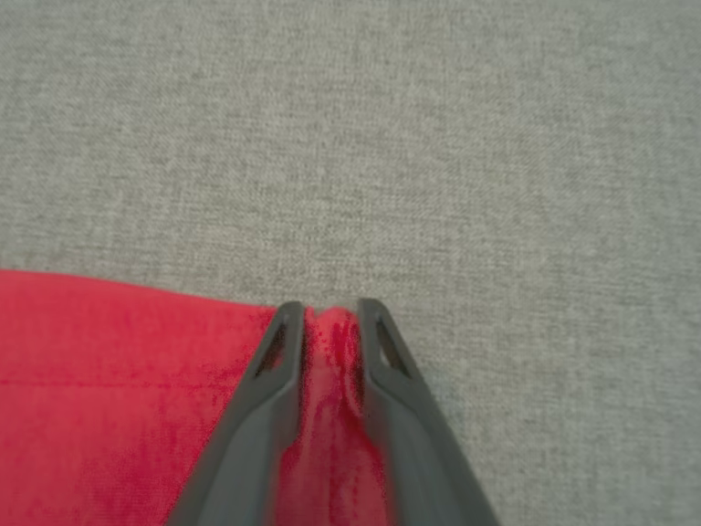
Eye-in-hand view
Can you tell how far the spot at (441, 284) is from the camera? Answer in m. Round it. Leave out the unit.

0.11

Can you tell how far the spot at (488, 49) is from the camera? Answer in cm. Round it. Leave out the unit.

13

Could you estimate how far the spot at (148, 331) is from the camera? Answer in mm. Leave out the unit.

93

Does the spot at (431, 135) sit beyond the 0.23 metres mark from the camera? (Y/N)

N

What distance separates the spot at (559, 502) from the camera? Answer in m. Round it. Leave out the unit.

0.09

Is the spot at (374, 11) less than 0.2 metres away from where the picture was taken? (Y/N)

Y

